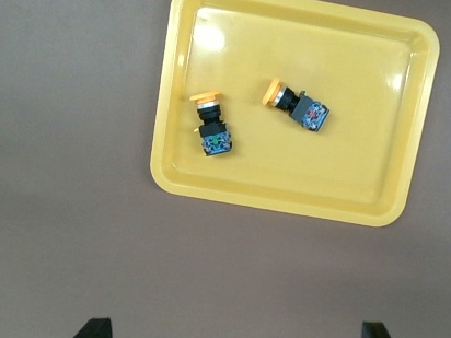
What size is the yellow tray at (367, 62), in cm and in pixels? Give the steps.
Real size ≈ 33.3 cm
Edges: (161, 82), (422, 127)
Apparent size = sqrt((422 - 161)^2 + (127 - 82)^2) = 265 px
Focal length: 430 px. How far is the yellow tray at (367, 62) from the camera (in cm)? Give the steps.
Depth = focal length * real size / apparent size = 430 * 33.3 / 265 = 54.0 cm
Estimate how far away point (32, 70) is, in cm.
54.5
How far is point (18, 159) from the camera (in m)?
0.563
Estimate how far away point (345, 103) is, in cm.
55.8
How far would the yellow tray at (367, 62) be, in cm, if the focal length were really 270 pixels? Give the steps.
Depth = focal length * real size / apparent size = 270 * 33.3 / 265 = 33.9 cm
